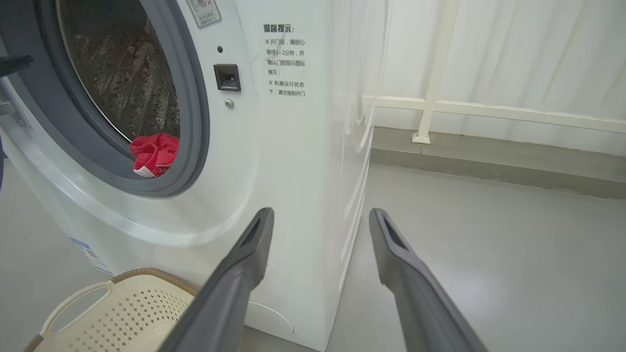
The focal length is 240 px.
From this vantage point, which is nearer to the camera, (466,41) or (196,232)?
(196,232)

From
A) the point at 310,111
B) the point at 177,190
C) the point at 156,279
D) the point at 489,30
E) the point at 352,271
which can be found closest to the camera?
the point at 310,111

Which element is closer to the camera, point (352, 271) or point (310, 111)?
point (310, 111)

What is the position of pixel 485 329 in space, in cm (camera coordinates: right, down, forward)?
(33.2, 29.7, 45.1)

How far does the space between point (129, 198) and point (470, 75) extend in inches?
42.43

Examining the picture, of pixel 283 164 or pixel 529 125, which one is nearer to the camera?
pixel 283 164

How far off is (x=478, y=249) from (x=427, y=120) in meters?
0.509

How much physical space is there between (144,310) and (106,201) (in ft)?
0.739

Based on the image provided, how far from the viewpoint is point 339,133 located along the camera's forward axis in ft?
0.682

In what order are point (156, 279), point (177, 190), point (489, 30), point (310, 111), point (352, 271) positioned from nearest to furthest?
1. point (310, 111)
2. point (177, 190)
3. point (156, 279)
4. point (352, 271)
5. point (489, 30)

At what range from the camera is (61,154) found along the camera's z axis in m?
0.356

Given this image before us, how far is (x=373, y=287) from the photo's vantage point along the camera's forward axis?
529 millimetres

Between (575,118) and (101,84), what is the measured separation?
134.9cm

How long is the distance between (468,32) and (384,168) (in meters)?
0.550

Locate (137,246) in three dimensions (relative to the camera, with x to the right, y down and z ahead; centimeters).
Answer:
(-29.5, 11.9, 39.5)

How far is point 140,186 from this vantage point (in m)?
0.339

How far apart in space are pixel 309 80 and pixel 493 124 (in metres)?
1.103

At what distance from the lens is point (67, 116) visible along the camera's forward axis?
0.343 metres

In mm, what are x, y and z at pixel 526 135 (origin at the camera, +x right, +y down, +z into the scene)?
(870, -164, 954)

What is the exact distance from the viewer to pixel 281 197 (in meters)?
0.227

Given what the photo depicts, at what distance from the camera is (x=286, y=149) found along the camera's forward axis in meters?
0.196

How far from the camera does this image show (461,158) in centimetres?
88.0

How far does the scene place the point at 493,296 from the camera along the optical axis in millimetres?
507
